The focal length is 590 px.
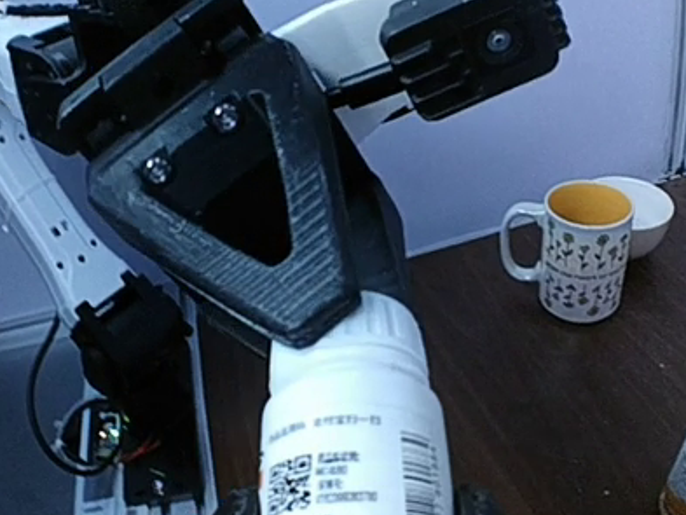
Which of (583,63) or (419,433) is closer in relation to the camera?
(419,433)

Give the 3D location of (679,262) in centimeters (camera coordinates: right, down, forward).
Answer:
(38.6, 1.3, 60.6)

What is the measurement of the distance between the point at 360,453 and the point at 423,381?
0.020 metres

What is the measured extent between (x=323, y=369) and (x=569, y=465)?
414mm

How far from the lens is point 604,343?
0.535 metres

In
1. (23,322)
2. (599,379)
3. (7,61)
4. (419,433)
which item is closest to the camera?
(419,433)

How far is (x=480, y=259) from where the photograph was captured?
67.2 centimetres

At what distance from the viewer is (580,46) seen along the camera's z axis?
67.8 cm

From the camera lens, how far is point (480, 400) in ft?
1.657

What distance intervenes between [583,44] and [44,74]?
65.2 cm

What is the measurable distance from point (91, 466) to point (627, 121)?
2.579ft

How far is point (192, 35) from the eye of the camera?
0.482 ft

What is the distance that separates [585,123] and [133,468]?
26.76 inches

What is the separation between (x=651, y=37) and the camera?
0.699 m

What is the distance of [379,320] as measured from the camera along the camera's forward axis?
0.339 ft

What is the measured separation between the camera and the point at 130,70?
0.142 m

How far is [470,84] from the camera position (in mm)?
168

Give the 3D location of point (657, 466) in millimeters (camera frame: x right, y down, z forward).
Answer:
(249, 173, 411)

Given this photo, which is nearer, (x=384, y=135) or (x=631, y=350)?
(x=631, y=350)

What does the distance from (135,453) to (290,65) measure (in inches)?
17.40

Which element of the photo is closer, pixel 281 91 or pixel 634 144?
pixel 281 91

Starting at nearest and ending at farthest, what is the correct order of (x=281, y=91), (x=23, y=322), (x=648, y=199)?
(x=281, y=91) < (x=648, y=199) < (x=23, y=322)

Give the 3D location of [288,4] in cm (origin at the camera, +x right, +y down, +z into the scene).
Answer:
(-5.6, -25.8, 56.6)
